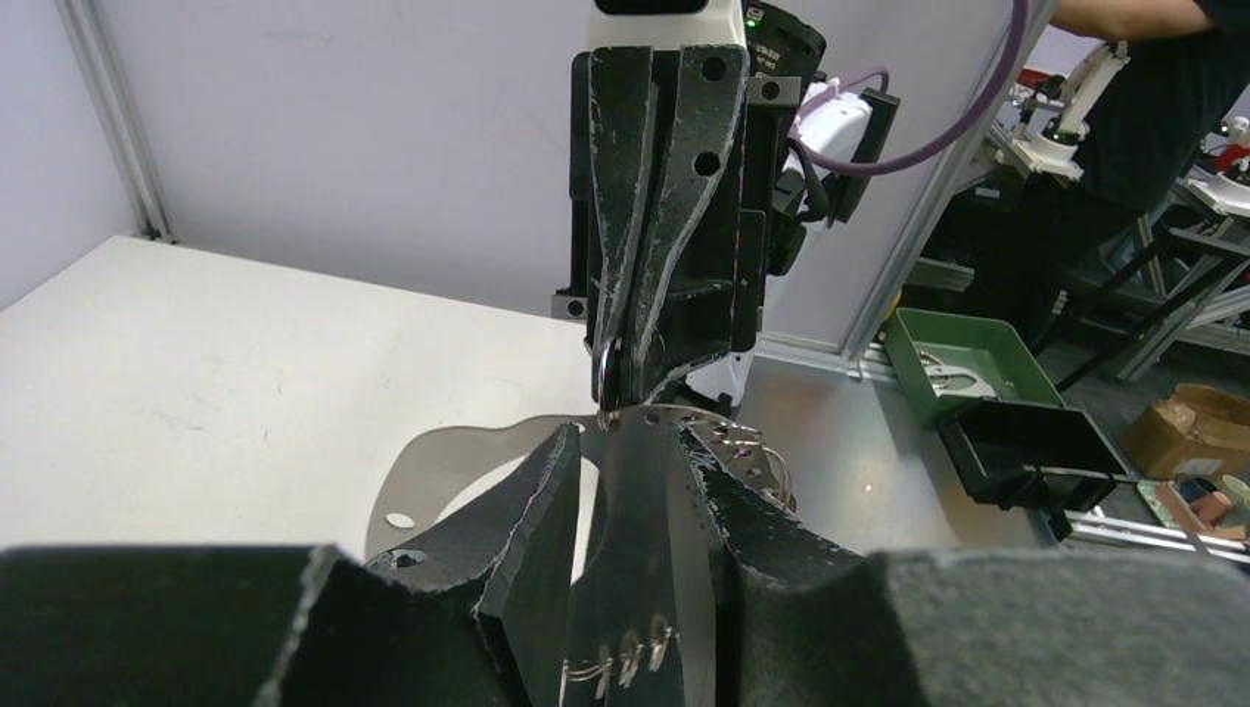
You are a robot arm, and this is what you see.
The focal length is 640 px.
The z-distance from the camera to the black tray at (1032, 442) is 813 mm.
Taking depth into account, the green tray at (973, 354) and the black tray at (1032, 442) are 200 mm apart.
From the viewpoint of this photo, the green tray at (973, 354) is 976 mm away.
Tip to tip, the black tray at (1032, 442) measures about 188 mm.
